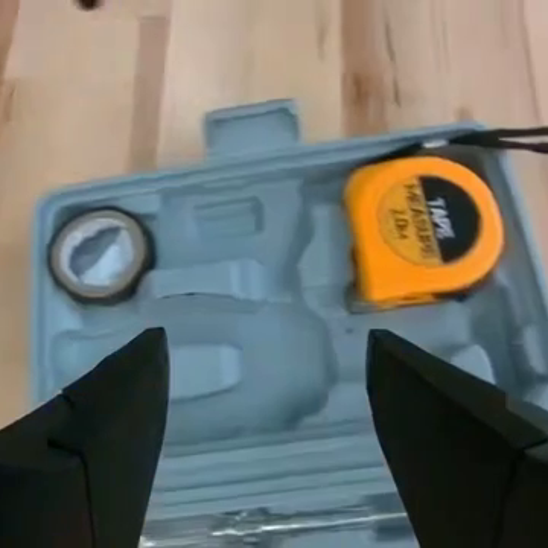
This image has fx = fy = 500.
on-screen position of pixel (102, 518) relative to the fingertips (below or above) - Below
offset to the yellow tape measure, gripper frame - Right by 64 millimeters / up by 12 millimeters / forward by 99 millimeters
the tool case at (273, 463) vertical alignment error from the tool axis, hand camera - Down by 72 millimeters
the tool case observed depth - 181 millimeters
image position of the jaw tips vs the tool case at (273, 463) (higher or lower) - Higher
